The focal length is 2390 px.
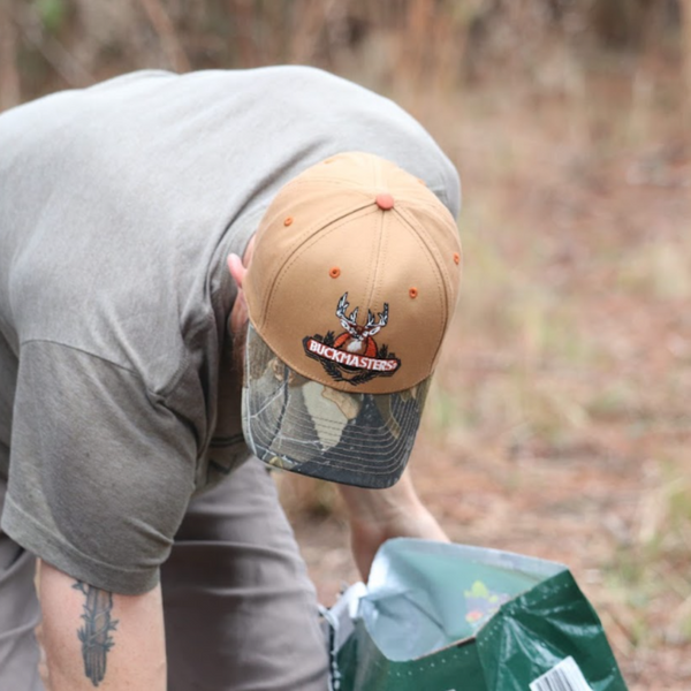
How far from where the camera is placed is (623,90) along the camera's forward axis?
56.0ft

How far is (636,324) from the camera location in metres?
10.7

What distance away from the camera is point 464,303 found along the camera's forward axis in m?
10.3

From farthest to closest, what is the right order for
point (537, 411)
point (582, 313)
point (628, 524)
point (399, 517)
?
point (582, 313) > point (537, 411) > point (628, 524) > point (399, 517)

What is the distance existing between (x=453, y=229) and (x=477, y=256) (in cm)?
729

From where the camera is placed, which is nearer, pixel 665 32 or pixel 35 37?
pixel 35 37

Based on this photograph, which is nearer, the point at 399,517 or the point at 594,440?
the point at 399,517

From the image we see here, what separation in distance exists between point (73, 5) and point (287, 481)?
101 inches

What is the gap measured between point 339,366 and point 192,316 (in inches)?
8.8

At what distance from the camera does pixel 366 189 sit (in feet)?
10.4

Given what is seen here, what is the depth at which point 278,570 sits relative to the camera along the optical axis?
15.6ft

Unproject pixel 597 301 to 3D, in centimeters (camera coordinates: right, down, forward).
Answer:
(118, -21, 1125)

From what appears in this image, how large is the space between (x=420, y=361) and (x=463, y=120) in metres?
8.73

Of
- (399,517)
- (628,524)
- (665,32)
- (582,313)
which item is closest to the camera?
(399,517)

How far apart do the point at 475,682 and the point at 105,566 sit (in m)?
0.77

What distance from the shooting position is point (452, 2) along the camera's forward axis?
805cm

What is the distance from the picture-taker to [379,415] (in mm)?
3330

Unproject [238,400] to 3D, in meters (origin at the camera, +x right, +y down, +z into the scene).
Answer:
(-0.17, 0.09, 3.72)

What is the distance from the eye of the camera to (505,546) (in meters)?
7.14

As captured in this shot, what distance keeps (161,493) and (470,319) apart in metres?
6.96

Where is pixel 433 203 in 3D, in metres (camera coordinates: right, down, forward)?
(0.12, -0.20, 3.29)

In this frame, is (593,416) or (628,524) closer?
(628,524)

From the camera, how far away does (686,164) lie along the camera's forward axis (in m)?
14.5
